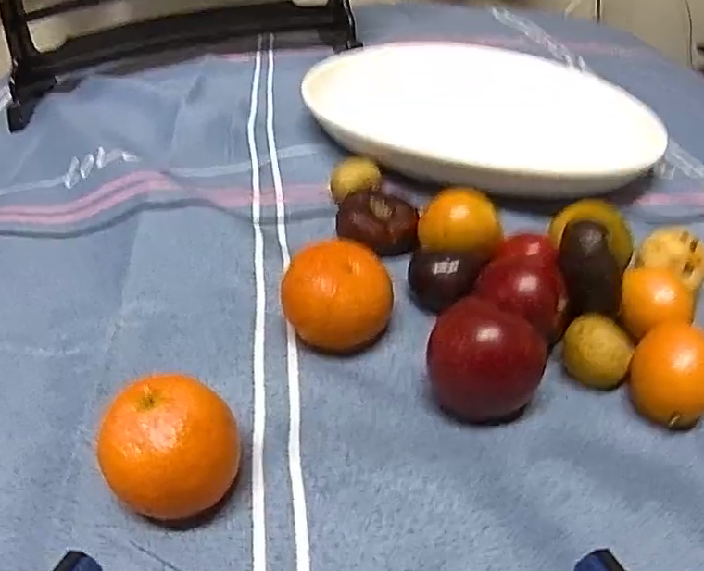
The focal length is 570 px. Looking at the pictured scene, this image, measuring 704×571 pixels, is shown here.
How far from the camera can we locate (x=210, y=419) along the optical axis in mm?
158

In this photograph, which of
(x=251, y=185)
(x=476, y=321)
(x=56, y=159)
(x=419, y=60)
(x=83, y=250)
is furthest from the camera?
(x=419, y=60)

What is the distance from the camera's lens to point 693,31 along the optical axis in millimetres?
1179

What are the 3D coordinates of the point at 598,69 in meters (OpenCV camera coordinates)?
(0.249, -0.231, 0.518)

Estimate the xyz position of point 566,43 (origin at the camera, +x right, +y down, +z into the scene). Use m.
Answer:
(0.239, -0.283, 0.575)

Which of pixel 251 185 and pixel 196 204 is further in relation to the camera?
pixel 251 185

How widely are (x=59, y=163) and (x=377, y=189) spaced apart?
0.791 feet

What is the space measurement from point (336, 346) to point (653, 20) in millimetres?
1404

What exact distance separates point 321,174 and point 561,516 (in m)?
0.24

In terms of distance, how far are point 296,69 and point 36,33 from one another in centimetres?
91.3

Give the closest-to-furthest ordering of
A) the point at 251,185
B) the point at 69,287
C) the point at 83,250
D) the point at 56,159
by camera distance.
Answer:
the point at 69,287 → the point at 83,250 → the point at 251,185 → the point at 56,159

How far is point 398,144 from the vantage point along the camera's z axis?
0.30m

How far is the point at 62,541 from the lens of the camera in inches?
6.03

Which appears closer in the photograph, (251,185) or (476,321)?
(476,321)

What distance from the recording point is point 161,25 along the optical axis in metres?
0.53

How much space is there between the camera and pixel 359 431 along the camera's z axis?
19.1cm

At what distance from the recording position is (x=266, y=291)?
9.93 inches

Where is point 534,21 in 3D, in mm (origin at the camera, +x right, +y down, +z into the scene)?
(231, -348, 652)

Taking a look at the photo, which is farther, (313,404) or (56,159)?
(56,159)

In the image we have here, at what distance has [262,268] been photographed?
26.3 cm

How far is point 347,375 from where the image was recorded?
0.698 feet

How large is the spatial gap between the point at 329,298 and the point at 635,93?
1.418 ft

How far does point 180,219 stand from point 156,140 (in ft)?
0.46
